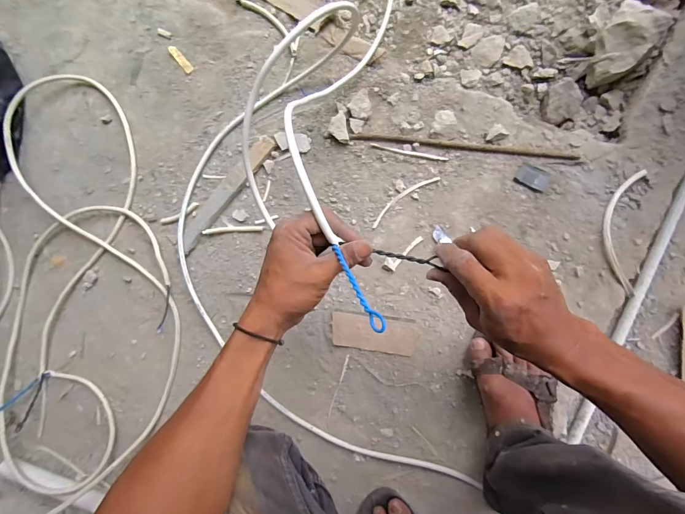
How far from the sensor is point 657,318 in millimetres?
579

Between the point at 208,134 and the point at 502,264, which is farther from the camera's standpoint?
the point at 208,134

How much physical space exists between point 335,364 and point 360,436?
12.6 centimetres

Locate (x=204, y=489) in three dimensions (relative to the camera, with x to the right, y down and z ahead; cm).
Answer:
(-11.3, 19.1, 29.2)

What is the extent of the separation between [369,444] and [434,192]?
17.03 inches

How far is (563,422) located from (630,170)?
0.40m

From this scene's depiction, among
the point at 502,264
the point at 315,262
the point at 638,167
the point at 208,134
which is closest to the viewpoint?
the point at 502,264

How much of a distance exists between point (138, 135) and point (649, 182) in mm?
865

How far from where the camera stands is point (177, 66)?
0.65m

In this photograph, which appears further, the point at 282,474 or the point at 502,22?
the point at 502,22

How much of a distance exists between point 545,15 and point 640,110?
214 mm

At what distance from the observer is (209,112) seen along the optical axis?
646mm

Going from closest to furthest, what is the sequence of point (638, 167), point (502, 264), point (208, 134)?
1. point (502, 264)
2. point (638, 167)
3. point (208, 134)

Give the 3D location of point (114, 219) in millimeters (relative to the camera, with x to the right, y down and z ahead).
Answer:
(-430, -70, 669)

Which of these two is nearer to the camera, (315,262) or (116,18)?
(315,262)

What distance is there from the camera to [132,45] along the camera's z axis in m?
0.67

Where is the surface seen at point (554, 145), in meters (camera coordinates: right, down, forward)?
(0.332, -0.175, 0.554)

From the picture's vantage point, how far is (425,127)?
1.915 feet

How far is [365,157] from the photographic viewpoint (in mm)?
597

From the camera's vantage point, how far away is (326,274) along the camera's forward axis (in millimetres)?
341

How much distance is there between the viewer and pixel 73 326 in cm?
67.9

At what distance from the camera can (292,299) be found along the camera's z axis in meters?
0.33

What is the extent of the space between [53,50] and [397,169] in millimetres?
716
